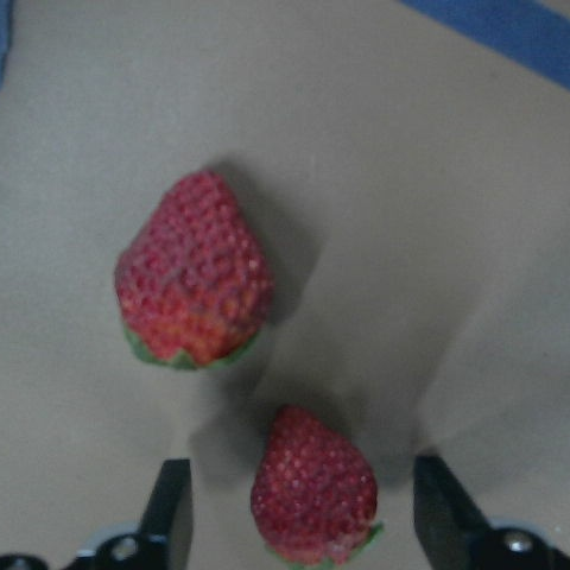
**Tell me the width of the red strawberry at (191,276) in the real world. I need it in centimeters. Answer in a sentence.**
For the red strawberry at (191,276), the width is 2.9 cm.

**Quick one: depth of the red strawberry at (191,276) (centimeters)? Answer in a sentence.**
The estimated depth of the red strawberry at (191,276) from the camera is 10.0 cm.

